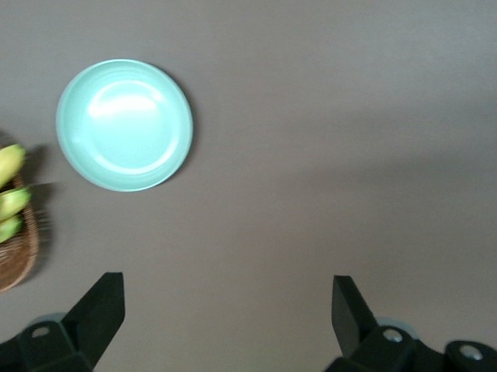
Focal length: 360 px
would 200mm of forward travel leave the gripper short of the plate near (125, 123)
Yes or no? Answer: yes
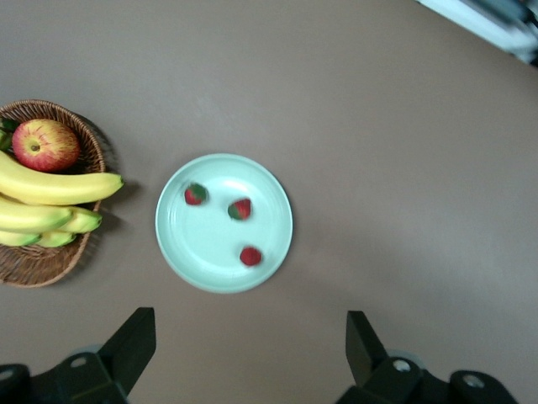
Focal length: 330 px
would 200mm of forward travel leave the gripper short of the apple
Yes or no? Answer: yes
